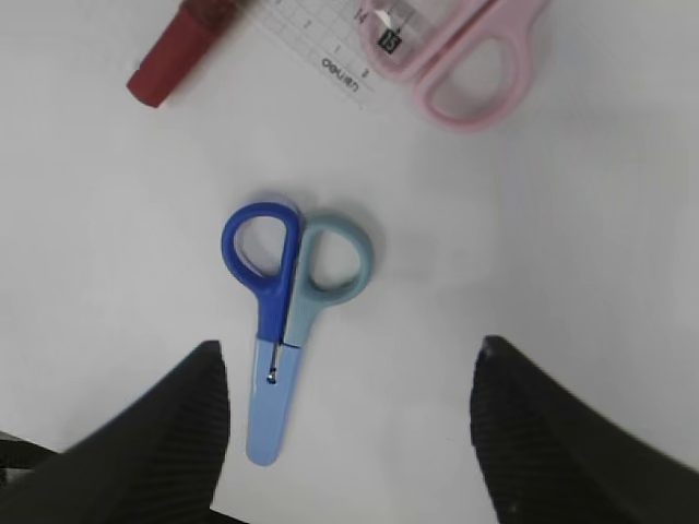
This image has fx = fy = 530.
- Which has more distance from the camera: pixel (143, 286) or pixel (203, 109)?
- pixel (143, 286)
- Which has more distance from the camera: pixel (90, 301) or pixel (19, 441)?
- pixel (19, 441)
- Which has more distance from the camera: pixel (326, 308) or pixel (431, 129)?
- pixel (326, 308)
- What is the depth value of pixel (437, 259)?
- 18.5 centimetres
